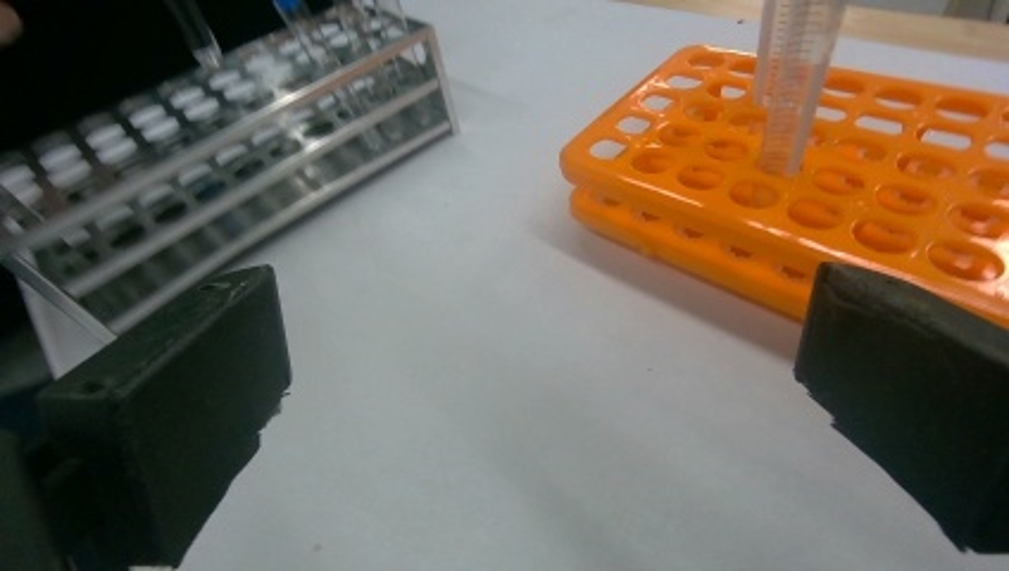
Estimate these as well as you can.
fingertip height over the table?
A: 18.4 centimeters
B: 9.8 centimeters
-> B: 9.8 centimeters
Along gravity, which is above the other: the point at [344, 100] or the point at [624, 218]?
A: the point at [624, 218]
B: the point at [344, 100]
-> B: the point at [344, 100]
